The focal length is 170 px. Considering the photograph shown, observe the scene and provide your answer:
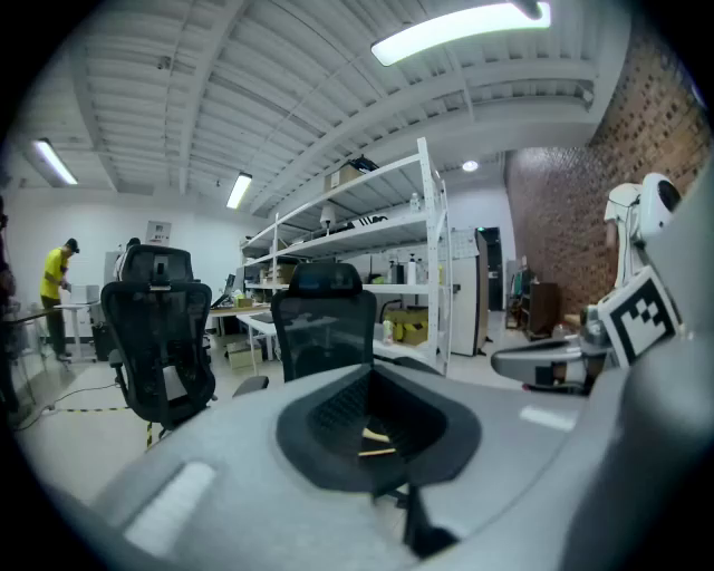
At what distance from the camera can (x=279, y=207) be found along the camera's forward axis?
3.061 meters

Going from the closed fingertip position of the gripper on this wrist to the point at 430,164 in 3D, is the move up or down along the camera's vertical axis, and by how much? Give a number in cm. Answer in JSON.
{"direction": "up", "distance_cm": 78.4}

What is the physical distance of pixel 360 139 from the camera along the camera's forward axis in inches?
65.87

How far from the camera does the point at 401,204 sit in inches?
59.89

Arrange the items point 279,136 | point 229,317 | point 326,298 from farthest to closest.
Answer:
1. point 229,317
2. point 279,136
3. point 326,298

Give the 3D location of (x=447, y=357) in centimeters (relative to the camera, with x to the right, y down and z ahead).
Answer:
(67.8, 59.2, 121.9)

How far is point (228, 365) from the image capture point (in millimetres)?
1600

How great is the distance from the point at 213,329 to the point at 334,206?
328.0 centimetres

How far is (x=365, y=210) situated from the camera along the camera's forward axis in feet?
5.499

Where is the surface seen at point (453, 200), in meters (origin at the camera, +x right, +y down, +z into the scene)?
(3.327, -3.146, 5.459)

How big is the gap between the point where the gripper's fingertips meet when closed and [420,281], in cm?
98.4

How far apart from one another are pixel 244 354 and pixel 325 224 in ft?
5.637

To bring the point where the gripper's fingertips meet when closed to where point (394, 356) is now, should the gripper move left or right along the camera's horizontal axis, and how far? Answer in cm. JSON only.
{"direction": "right", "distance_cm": 17.3}

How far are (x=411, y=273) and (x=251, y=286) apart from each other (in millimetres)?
2644

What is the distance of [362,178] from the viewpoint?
1.104 meters

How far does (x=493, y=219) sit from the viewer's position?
15.820 feet

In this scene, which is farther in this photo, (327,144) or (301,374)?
(327,144)

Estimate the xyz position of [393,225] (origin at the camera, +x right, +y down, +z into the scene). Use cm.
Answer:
(17.4, -35.0, 96.2)

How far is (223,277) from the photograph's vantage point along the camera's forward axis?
269.7 cm

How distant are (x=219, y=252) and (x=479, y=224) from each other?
7429 mm

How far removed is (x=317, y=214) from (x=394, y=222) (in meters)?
1.124

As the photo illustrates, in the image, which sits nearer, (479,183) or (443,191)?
(443,191)

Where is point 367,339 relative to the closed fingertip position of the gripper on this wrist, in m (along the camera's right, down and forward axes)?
(0.009, 0.210, 0.670)

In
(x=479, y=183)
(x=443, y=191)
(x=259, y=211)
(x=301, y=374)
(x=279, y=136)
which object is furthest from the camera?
(x=479, y=183)

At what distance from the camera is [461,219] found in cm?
538.8

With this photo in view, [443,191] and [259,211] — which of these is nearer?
[443,191]

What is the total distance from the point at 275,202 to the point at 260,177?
2.742 ft
